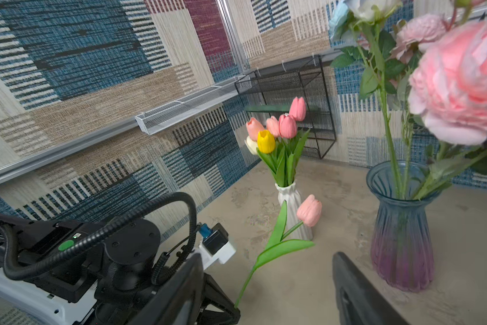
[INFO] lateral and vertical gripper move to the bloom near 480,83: 12 cm right / 7 cm up
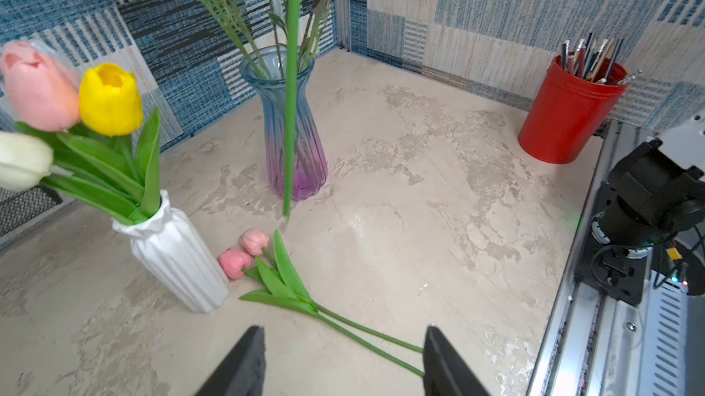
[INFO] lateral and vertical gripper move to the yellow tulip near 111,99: 14 cm left / 5 cm up
